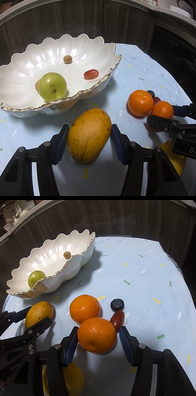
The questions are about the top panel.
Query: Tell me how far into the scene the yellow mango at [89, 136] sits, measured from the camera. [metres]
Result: about 0.094 metres
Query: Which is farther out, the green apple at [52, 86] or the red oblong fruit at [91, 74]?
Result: the red oblong fruit
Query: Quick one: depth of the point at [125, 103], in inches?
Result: about 6.5 inches
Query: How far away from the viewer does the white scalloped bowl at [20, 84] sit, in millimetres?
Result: about 165 millimetres
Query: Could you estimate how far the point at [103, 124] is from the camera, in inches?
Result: about 4.1 inches
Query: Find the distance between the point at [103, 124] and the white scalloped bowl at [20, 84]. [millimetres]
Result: about 214 millimetres
